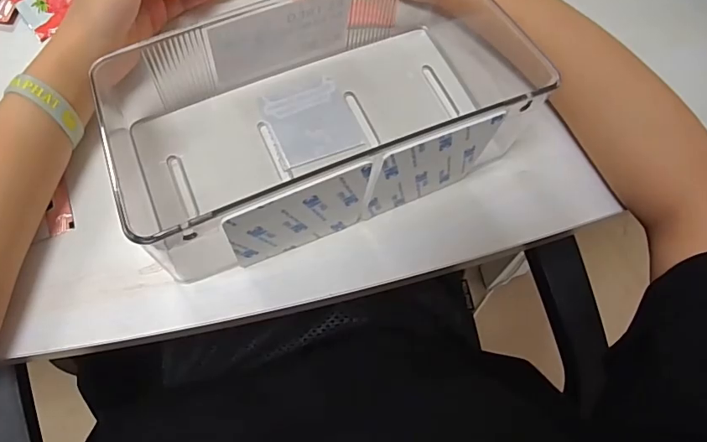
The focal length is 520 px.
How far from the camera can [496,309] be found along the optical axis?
40.44 inches

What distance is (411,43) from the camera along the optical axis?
323 mm

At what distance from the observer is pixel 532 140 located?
309 millimetres

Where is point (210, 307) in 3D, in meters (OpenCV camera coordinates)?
(-0.073, 0.045, 0.256)

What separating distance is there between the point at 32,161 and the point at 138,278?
8.4 cm

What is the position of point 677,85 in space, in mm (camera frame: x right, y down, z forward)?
(266, -101, 344)

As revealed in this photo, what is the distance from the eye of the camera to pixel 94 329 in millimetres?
243

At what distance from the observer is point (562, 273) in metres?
0.458

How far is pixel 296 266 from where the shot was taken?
0.269m

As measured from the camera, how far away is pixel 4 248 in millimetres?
212

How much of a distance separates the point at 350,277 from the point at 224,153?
0.322 ft

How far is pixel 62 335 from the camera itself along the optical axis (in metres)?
0.238

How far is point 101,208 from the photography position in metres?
0.266

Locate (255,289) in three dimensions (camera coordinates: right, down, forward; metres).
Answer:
(-0.050, 0.035, 0.262)
